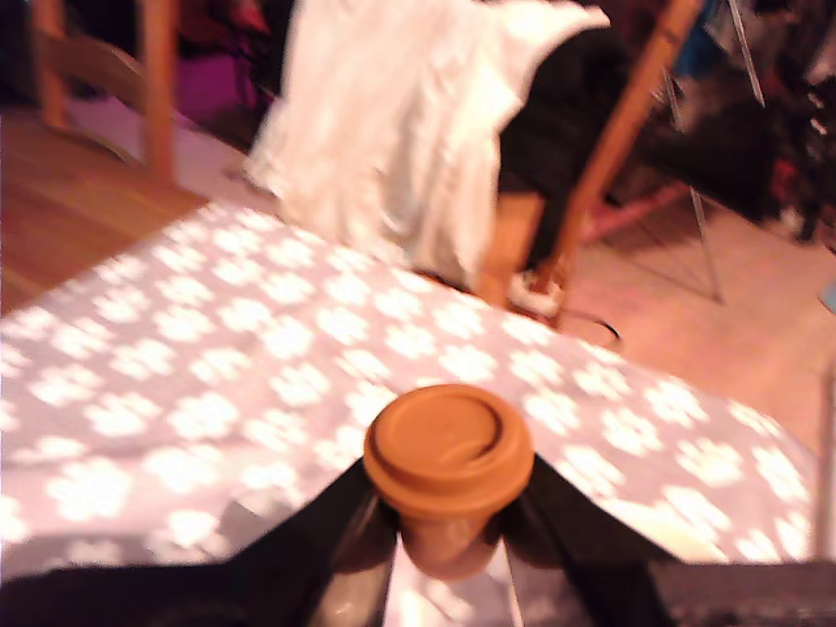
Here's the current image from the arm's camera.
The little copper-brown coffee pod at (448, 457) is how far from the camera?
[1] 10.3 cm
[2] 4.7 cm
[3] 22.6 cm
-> [1] 10.3 cm
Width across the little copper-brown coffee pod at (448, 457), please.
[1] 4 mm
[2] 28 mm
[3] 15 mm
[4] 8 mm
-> [2] 28 mm
